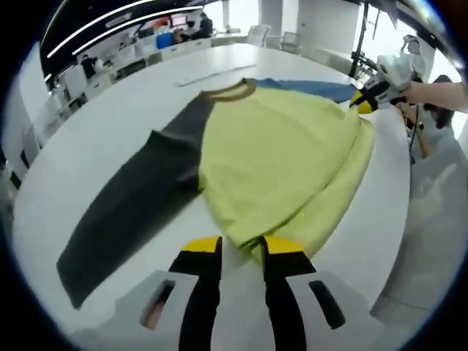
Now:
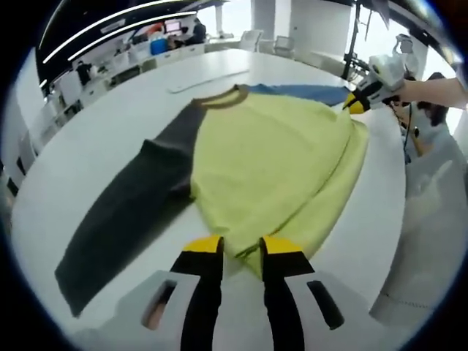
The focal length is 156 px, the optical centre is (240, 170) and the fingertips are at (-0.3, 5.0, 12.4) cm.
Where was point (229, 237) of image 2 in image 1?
[234, 229]
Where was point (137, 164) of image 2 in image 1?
[143, 155]
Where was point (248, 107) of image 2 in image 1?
[256, 101]
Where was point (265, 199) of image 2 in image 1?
[271, 192]
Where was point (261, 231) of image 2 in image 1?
[266, 225]
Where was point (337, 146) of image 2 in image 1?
[344, 143]
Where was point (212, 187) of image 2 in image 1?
[220, 178]
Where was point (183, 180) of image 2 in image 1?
[190, 171]
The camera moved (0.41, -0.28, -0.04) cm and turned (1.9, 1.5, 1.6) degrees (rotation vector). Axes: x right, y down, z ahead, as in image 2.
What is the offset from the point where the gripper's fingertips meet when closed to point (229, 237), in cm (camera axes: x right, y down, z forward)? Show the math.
Match in image 1: (234, 229)
Lens distortion: small
With the camera's turn undone = (234, 229) rotated by (-1.9, -1.5, -1.6) degrees = (232, 235)
Shift in x = 232 - 229 = 3 px, too small to triangulate
Depth ≈ 13.2 cm
Right of the camera ≈ -1.0 cm
Down from the camera ≈ 6.0 cm
From the fingertips = (right, down, depth) - fingertips = (-1.0, 6.0, 13.2) - (-0.3, 5.0, 12.4) = (-0.7, 1.0, 0.8) cm
Would closing now pinch that exact spot? maybe
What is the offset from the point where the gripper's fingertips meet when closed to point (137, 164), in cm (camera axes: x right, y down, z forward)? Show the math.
Match in image 1: (143, 155)
Lens distortion: too large to triangulate
Depth ≈ 19.6 cm
Right of the camera ≈ -15.3 cm
Down from the camera ≈ -1.0 cm
From the fingertips = (right, down, depth) - fingertips = (-15.3, -1.0, 19.6) - (-0.3, 5.0, 12.4) = (-15.0, -6.0, 7.2) cm
Would closing now pinch that exact spot? no
